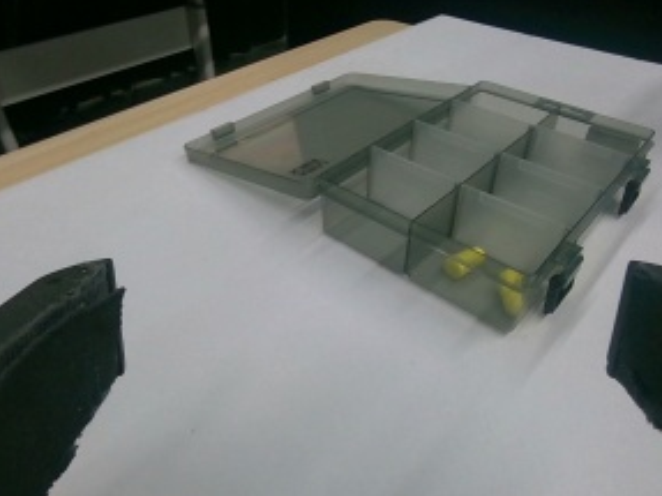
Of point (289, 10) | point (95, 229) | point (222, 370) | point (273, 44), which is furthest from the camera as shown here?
point (273, 44)

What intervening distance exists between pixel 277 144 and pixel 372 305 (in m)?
0.183

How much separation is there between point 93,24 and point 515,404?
186.6 cm

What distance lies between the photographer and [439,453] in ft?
0.690

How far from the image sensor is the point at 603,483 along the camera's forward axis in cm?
20.1

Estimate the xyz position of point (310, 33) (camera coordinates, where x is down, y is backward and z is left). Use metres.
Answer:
(-0.689, -1.600, 0.068)

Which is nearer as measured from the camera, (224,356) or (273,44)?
(224,356)

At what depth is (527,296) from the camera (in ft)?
0.770

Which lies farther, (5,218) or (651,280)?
(5,218)

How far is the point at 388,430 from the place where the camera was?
0.218 m

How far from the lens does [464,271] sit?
253mm

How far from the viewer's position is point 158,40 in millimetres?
1821

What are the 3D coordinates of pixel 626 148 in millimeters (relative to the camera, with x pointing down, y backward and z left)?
(-69, -349, -204)

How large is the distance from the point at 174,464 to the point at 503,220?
20.4 cm

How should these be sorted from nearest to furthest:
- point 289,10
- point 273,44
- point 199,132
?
1. point 199,132
2. point 289,10
3. point 273,44

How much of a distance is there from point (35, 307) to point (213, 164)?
0.313m

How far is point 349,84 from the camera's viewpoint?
1.584 feet

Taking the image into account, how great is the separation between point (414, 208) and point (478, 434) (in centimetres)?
14.6

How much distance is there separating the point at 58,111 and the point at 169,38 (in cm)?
48.4

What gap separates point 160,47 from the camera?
184.2 centimetres

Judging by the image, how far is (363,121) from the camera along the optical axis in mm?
427

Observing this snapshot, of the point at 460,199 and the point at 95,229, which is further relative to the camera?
the point at 95,229

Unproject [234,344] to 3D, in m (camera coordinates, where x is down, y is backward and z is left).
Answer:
(0.049, -0.251, 0.049)
